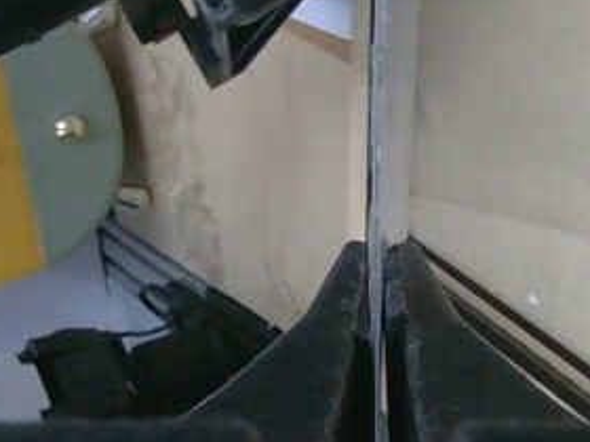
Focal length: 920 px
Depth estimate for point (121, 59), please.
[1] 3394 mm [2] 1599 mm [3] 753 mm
3
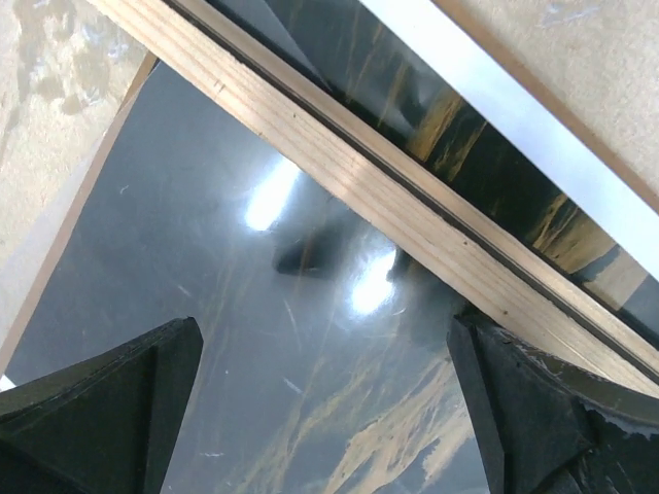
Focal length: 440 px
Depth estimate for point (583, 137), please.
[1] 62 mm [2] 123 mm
2
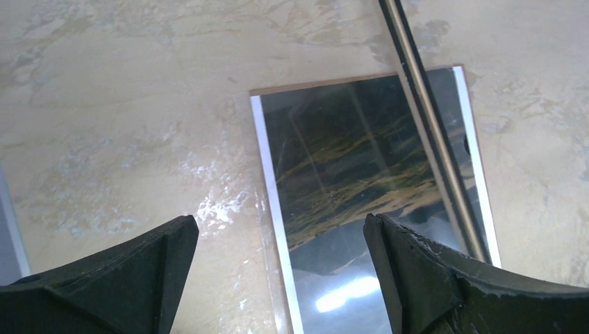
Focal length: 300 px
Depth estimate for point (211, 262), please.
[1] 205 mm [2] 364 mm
2
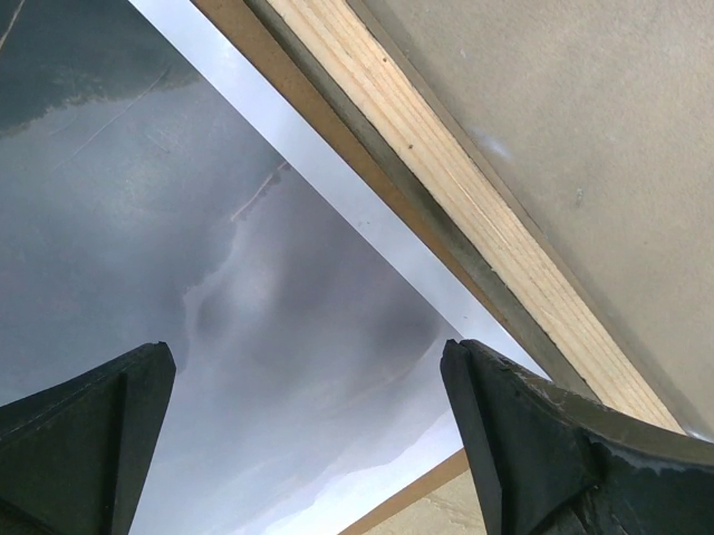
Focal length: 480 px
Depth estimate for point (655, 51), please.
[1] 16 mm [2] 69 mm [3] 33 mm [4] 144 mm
4
